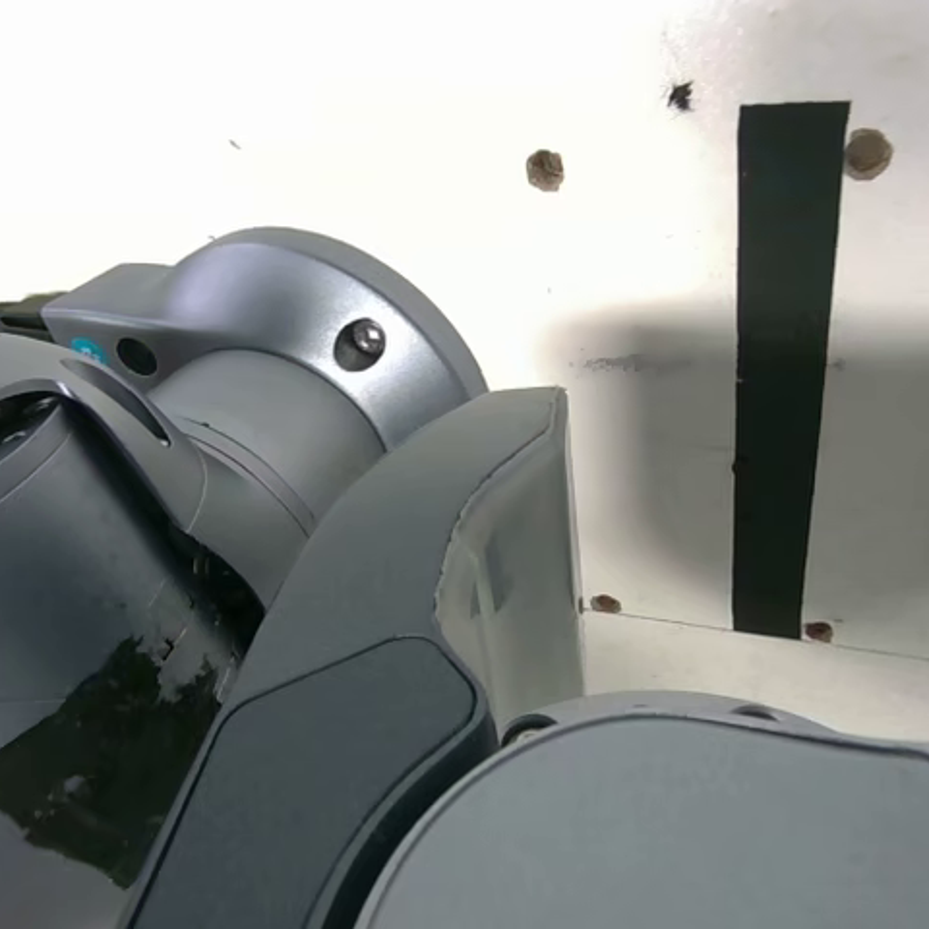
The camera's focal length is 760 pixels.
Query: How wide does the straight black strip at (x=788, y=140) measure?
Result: Roughly 2.0 centimetres.
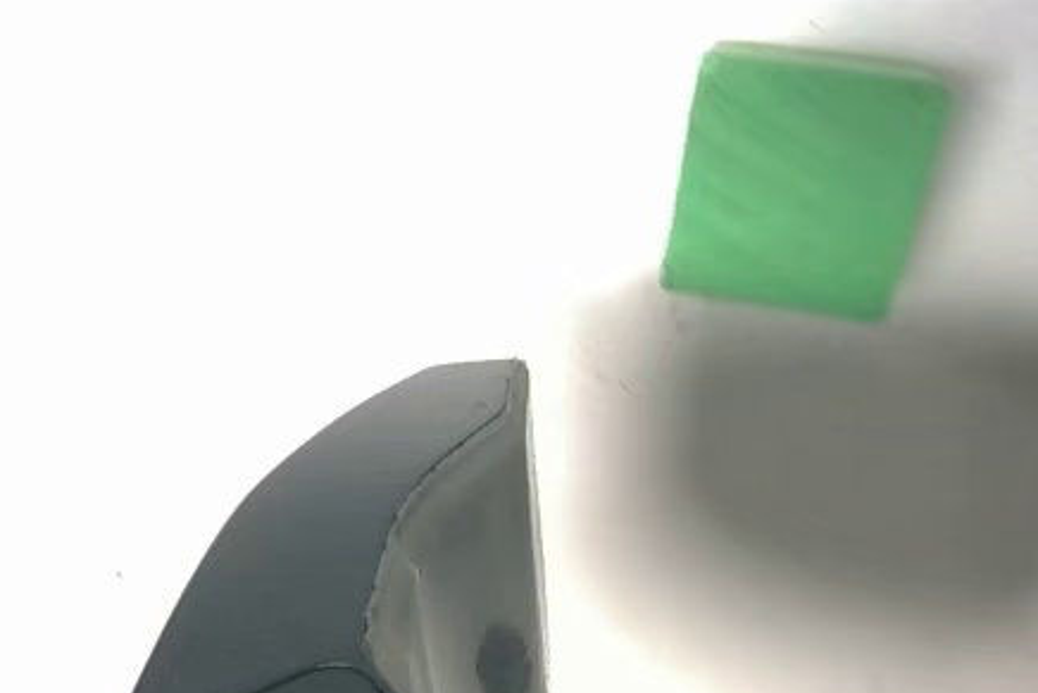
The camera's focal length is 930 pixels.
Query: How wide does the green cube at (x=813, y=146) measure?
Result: Roughly 4.7 centimetres.
